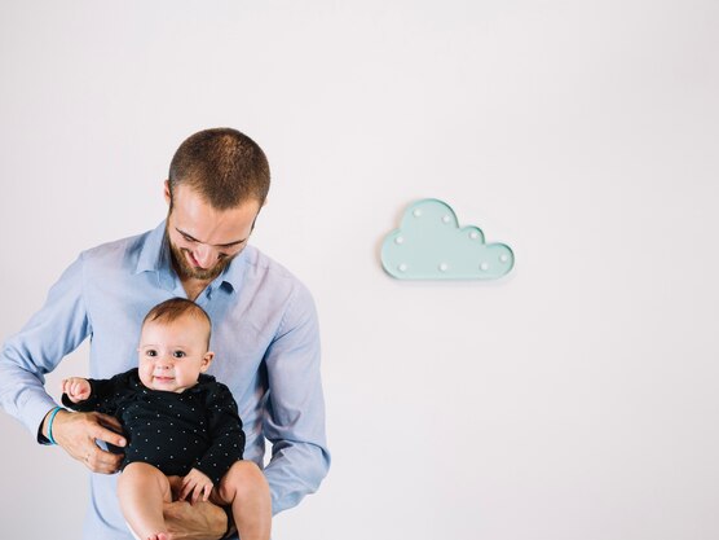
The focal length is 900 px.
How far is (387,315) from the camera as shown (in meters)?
2.70

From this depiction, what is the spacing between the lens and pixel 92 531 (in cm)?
174

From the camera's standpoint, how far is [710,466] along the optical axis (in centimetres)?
281

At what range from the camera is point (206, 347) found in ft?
5.00

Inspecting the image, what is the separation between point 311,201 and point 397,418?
2.30 ft

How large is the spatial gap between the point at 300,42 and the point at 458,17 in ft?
1.57

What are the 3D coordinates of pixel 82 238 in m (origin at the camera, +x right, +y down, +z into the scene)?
(-0.80, -0.09, 2.57)

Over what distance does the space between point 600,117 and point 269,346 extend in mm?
1493

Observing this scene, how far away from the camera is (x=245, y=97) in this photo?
263cm

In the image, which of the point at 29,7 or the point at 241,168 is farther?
the point at 29,7

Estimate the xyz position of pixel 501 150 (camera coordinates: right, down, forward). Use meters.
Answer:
(0.43, -0.36, 2.72)

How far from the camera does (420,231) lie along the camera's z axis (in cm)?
269

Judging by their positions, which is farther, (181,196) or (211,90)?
(211,90)

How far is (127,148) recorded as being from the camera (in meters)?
2.58

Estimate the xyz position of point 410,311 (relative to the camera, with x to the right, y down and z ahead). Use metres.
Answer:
(0.15, 0.13, 2.71)

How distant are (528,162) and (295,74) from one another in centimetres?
75

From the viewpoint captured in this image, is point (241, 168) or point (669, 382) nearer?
point (241, 168)

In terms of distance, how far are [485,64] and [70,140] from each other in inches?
48.9

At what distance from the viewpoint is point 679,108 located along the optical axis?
2.77 metres

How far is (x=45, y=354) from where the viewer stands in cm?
173

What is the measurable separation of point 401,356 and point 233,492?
4.31 ft
